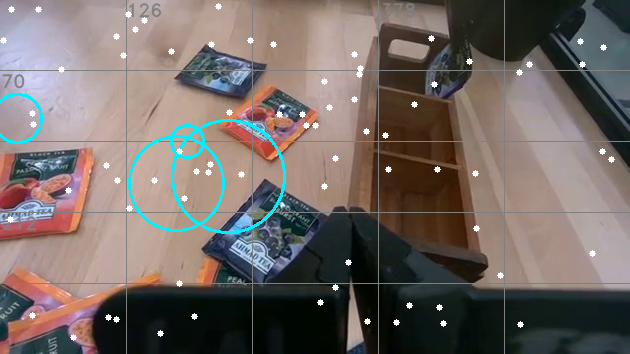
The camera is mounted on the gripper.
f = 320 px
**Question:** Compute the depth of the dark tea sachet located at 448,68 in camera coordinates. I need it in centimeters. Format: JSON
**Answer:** {"result_cm": 29.1}

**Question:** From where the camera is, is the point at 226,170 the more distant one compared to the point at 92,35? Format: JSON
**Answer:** {"result": false}

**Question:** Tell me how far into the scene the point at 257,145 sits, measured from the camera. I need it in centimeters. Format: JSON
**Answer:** {"result_cm": 28.7}

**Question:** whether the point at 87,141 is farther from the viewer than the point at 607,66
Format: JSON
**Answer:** {"result": false}

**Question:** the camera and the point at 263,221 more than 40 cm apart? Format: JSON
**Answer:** {"result": false}

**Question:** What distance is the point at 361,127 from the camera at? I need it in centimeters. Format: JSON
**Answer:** {"result_cm": 27.7}

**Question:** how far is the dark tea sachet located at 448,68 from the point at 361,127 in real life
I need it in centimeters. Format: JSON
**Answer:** {"result_cm": 10.0}

